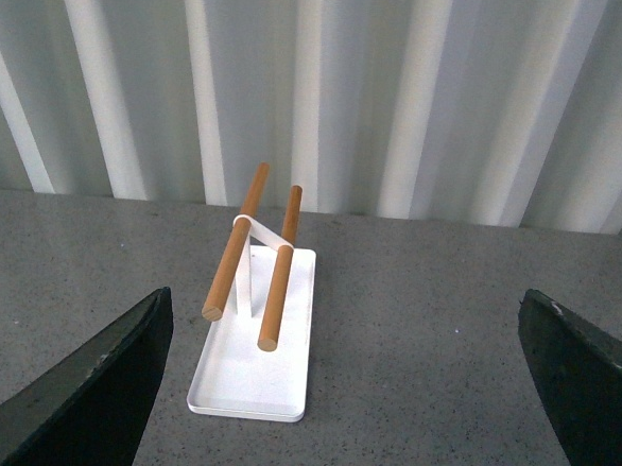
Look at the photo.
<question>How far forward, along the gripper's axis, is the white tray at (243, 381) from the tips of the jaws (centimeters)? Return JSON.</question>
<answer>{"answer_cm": 19.5}</answer>
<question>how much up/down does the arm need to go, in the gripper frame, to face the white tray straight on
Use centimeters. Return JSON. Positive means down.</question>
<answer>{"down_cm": 26.9}</answer>
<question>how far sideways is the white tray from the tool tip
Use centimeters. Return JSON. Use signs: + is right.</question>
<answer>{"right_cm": -6.6}</answer>
